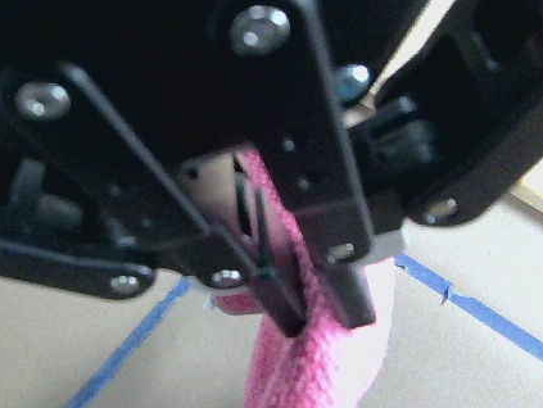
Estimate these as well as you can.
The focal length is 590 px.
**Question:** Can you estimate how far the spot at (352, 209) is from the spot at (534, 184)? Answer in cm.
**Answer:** Roughly 31.4 centimeters in a straight line.

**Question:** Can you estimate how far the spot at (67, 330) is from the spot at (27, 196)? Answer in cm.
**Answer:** Roughly 26.6 centimeters in a straight line.

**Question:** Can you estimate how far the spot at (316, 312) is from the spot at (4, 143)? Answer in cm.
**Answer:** Roughly 10.1 centimeters in a straight line.

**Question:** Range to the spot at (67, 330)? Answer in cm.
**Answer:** It's about 34.6 centimeters away.

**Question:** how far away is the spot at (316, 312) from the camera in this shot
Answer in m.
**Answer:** Around 0.159 meters.

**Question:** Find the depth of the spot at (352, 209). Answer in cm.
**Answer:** I'd estimate 10.0 centimeters.

